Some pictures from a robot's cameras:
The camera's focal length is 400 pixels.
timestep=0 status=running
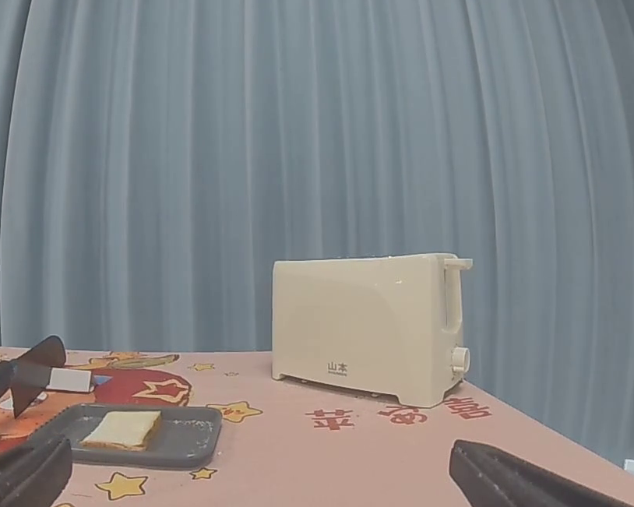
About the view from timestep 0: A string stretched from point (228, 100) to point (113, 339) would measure 85 cm.
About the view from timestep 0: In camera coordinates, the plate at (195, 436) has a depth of 33 cm.
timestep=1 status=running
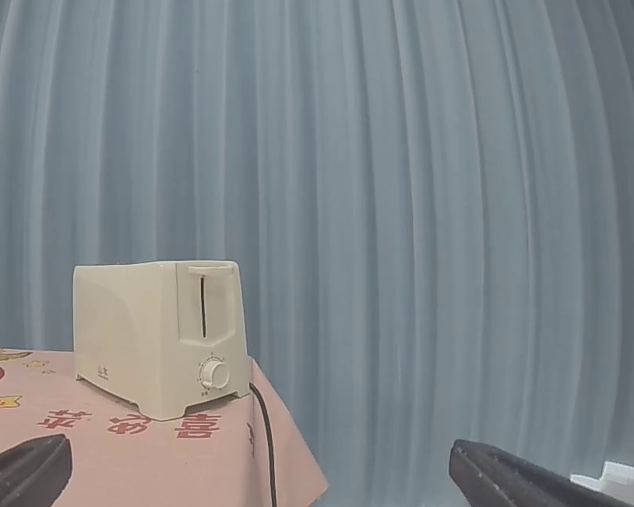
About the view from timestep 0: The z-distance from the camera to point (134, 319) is 115 cm.
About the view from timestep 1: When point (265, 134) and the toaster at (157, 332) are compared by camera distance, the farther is point (265, 134).
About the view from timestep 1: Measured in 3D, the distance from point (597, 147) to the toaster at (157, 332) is 166 cm.
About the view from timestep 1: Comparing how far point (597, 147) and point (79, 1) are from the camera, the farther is point (597, 147).
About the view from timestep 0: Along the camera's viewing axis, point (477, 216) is 132 cm out.
